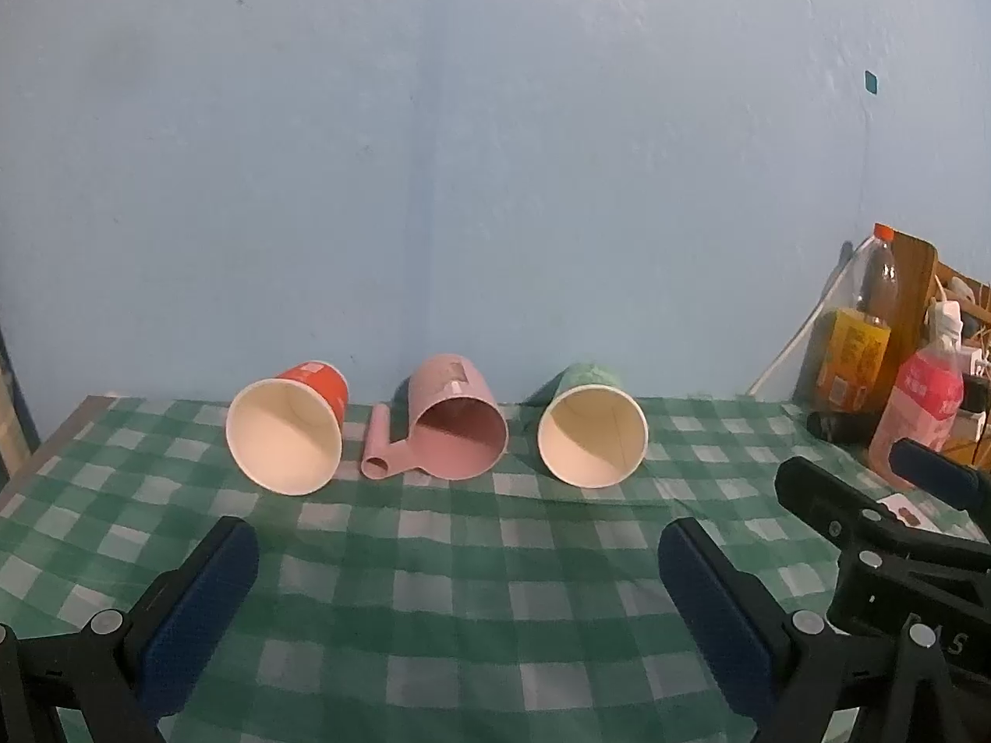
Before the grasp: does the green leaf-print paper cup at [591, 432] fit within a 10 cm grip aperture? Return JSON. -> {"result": true}
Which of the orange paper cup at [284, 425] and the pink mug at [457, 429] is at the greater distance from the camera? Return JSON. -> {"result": "pink mug"}
